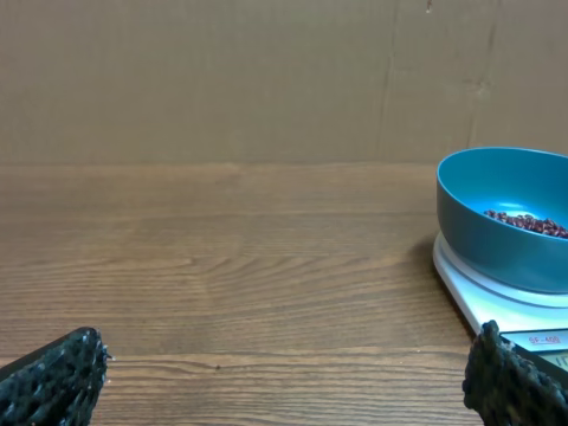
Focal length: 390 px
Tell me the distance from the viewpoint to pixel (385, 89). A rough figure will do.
Roughly 0.57 m
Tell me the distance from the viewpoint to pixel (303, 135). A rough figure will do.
Roughly 0.60 m
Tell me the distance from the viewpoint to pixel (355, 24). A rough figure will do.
Roughly 0.52 m
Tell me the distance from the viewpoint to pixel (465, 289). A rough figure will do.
Roughly 0.32 m
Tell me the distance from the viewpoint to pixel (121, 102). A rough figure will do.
Roughly 0.57 m
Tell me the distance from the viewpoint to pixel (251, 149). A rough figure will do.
Roughly 0.61 m
